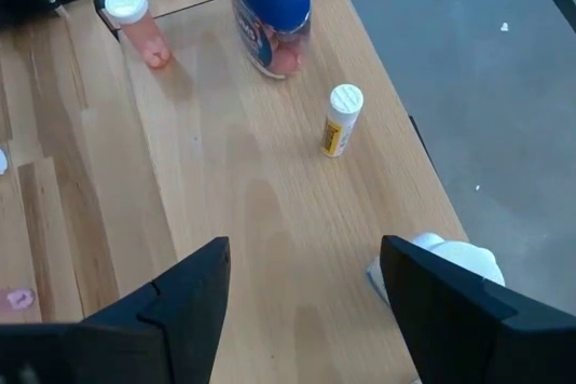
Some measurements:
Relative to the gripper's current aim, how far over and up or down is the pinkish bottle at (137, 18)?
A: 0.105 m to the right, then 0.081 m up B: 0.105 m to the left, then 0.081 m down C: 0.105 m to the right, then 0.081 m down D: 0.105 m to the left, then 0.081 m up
D: 0.105 m to the left, then 0.081 m up
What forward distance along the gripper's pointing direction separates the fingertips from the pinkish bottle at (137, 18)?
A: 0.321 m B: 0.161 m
B: 0.161 m
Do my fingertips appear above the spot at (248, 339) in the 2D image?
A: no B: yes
B: yes
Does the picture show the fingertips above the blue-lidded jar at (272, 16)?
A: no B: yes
A: no
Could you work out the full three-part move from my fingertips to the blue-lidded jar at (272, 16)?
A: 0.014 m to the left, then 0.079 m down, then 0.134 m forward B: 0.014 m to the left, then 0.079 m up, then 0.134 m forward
B: 0.014 m to the left, then 0.079 m up, then 0.134 m forward
